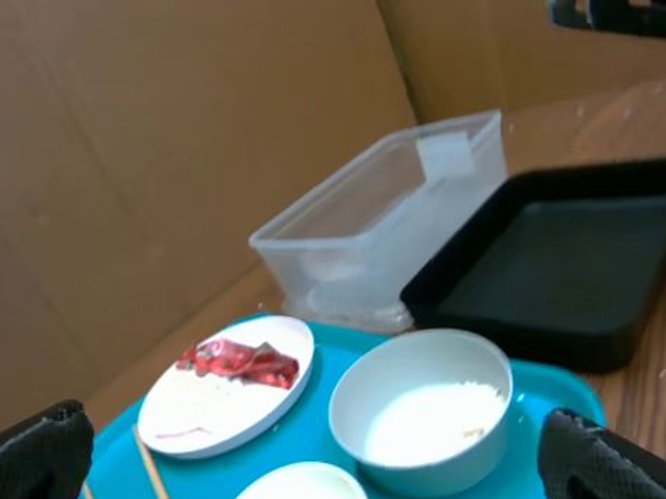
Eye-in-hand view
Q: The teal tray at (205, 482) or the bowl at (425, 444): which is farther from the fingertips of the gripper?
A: The teal tray
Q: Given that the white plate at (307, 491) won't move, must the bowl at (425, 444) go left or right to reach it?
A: Left
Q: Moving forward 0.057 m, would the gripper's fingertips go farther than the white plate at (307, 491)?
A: No
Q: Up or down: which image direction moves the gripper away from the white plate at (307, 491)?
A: Up
